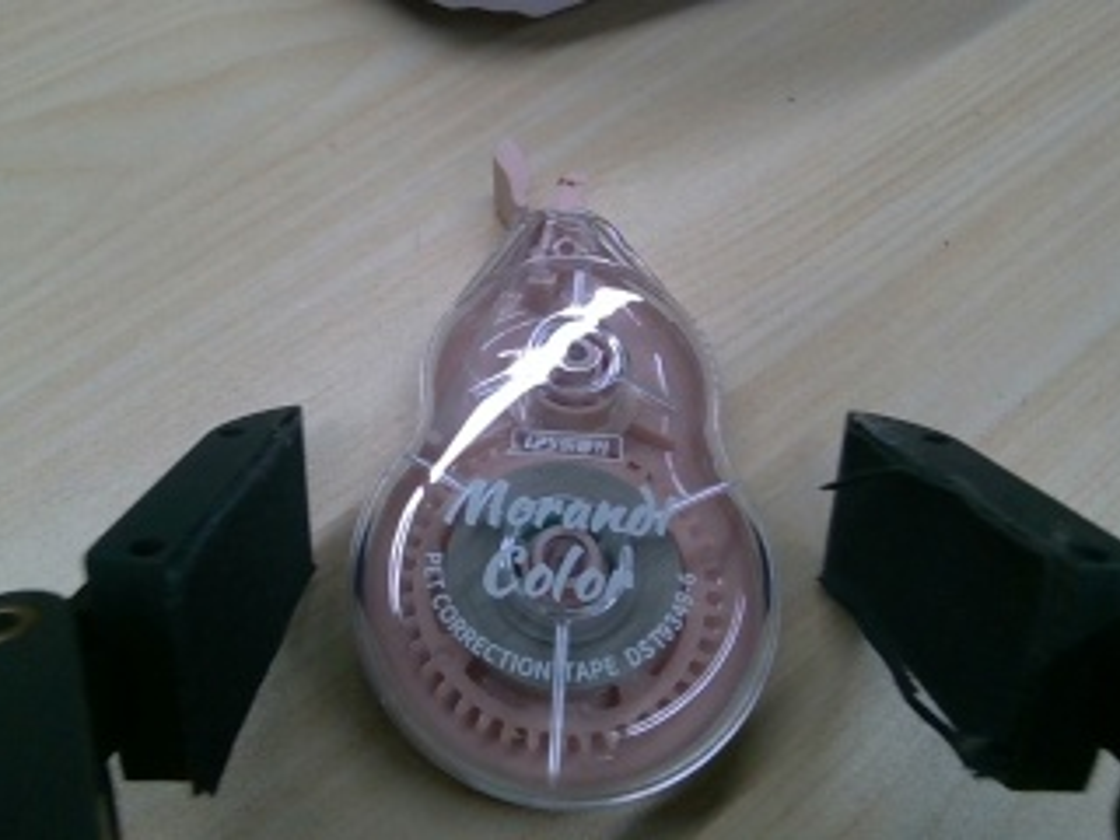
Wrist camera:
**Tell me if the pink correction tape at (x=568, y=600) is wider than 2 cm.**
yes

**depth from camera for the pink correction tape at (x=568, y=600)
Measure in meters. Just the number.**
0.084

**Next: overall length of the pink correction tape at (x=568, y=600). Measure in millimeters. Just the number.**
66

